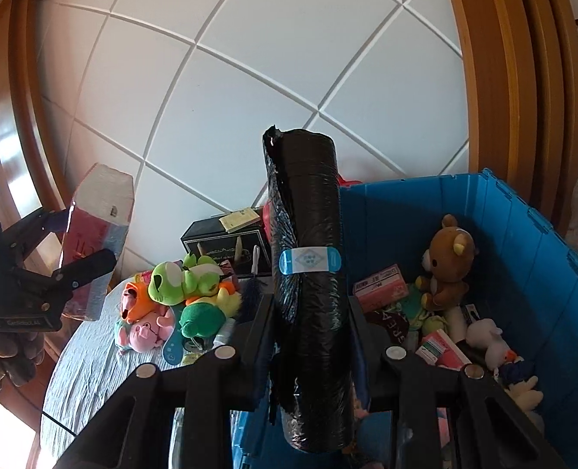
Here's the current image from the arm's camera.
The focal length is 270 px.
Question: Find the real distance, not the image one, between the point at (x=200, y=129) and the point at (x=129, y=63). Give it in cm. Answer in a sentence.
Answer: The direct distance between the point at (x=200, y=129) and the point at (x=129, y=63) works out to 37.3 cm.

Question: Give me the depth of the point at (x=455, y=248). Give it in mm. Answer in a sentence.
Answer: The camera is separated from the point at (x=455, y=248) by 415 mm.

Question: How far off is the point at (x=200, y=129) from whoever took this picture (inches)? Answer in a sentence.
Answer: Relative to the camera, the point at (x=200, y=129) sits at a depth of 29.0 in.

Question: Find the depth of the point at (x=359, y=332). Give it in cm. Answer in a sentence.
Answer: The point at (x=359, y=332) appears at a camera distance of 9.0 cm.

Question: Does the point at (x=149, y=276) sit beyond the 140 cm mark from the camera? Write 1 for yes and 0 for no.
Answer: 0

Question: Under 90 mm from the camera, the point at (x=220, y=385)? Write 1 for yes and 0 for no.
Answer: 1

